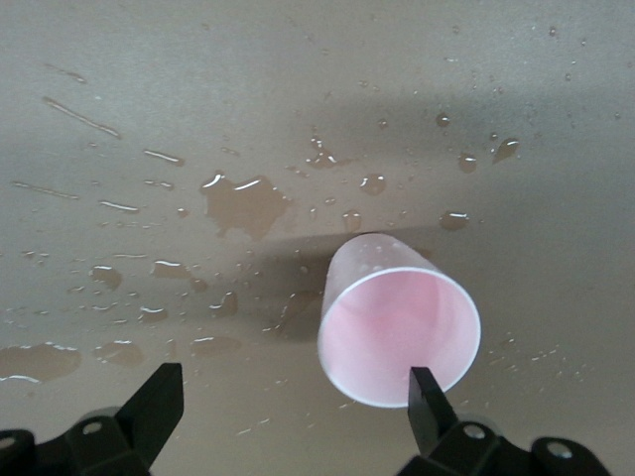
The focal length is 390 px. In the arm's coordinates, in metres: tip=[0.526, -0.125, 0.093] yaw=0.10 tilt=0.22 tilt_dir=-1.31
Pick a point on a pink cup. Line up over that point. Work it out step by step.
Pink cup: at (427, 332)
Going straight down, the gripper lands at: (299, 288)
Gap right in the image ≈ 0.074 m
Gap up in the image ≈ -0.008 m
Image right, in the arm's axes = (cos(yaw), sin(yaw)) = (cos(0.10), sin(0.10)) = (0.995, 0.100)
Image up, in the arm's axes = (-sin(yaw), cos(yaw)) = (-0.100, 0.995)
Move = gap right × image right + gap up × image up = 0.074 × (0.995, 0.100) + (-0.008) × (-0.100, 0.995) = (0.074, -0.001) m
Target = tip + move = (0.526, -0.125) + (0.074, -0.001) = (0.600, -0.126) m
Distance to move = √(0.074² + (-0.001)²) = 0.074 m
Already lined up (within 0.02 m)? 0.074 ≥ 0.02, so no
